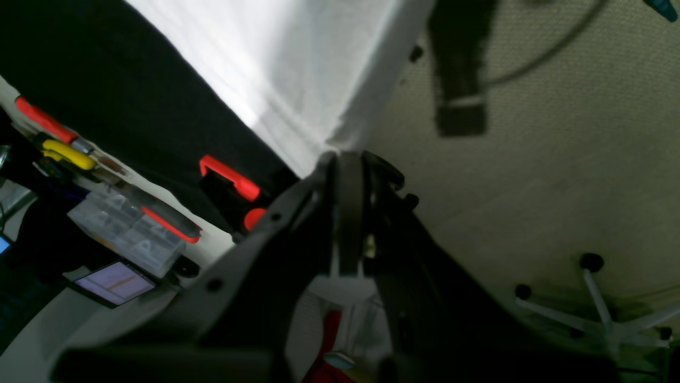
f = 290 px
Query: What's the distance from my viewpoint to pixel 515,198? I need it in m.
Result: 0.864 m
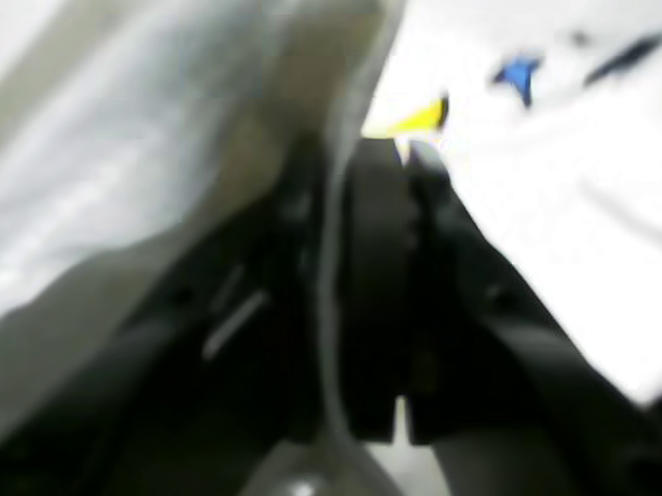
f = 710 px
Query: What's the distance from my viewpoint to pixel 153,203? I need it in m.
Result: 0.140 m
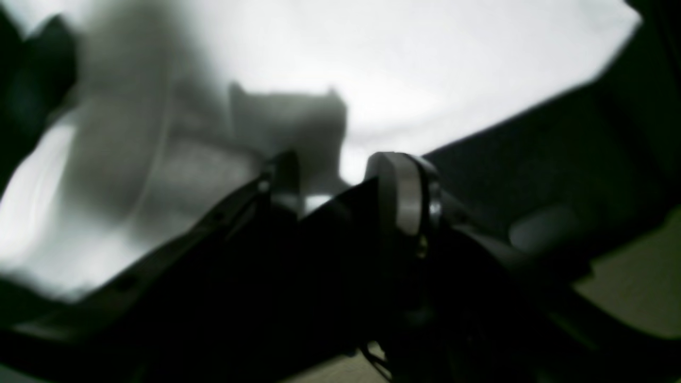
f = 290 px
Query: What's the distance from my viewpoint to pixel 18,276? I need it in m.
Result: 0.141 m
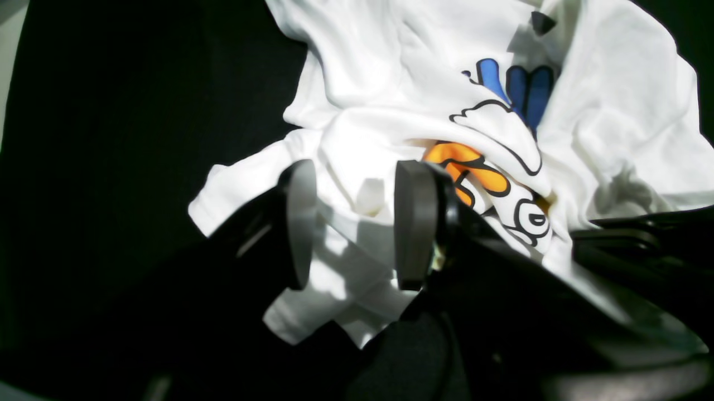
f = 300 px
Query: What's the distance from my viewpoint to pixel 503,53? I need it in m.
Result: 0.229 m
